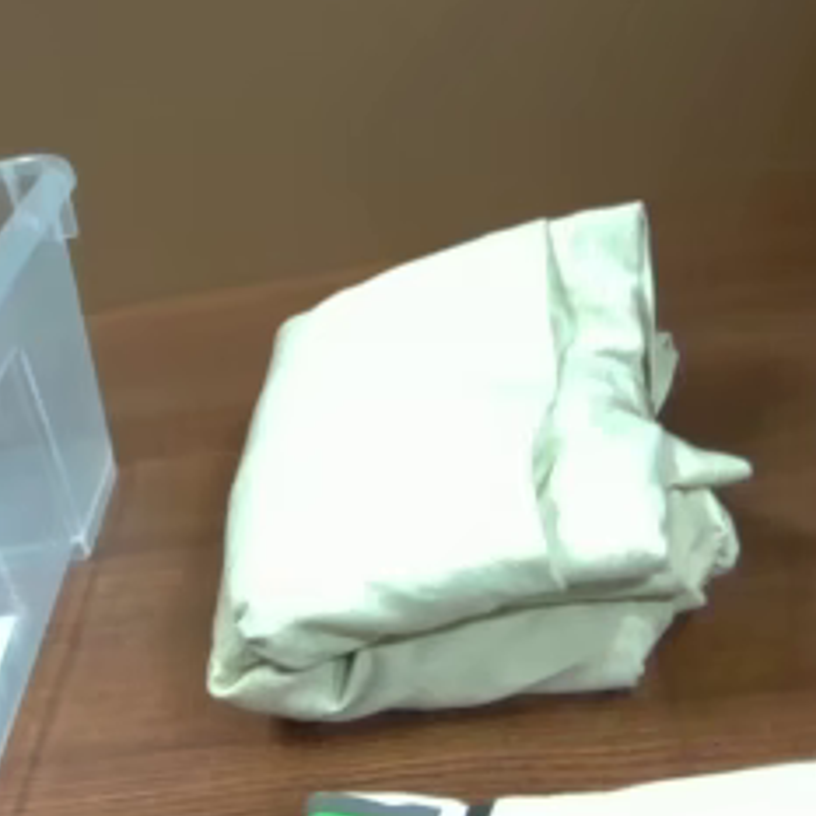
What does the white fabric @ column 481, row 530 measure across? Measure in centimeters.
approximately 13.9 cm

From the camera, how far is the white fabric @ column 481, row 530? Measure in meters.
approximately 0.308 m

